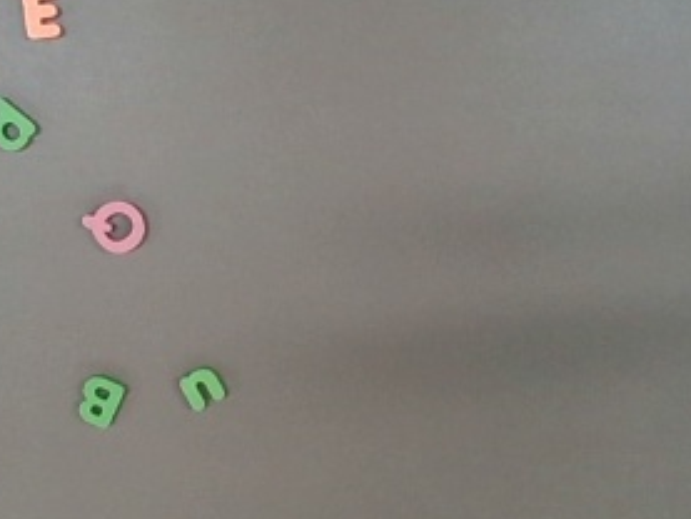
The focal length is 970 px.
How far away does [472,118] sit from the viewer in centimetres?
62.1

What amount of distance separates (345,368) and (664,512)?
24.0cm

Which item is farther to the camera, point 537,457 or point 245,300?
point 537,457

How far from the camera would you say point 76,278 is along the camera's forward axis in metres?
0.60

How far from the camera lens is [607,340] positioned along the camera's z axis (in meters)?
0.65

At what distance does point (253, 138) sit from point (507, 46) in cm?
17.0

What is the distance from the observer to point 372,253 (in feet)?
2.05

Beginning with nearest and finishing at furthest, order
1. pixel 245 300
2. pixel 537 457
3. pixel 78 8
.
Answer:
pixel 78 8, pixel 245 300, pixel 537 457

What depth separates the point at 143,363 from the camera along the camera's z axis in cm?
61.8

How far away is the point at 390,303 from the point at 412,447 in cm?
9.9

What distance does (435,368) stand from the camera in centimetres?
64.2

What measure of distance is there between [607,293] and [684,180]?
0.286 ft

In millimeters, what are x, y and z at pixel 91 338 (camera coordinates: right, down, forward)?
(-164, 51, 612)

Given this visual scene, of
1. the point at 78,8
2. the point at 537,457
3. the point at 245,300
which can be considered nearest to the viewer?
the point at 78,8

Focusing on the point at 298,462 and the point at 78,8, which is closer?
the point at 78,8

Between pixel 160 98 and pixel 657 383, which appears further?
pixel 657 383

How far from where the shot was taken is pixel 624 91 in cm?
63.0

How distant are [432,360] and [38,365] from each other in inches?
10.07

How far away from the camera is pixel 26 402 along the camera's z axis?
2.010ft

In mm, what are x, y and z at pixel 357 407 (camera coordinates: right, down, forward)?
(7, 97, 640)

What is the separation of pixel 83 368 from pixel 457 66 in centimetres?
30.6

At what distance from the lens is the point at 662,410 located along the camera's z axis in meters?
0.67

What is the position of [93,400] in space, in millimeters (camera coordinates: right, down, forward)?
(-163, 91, 615)
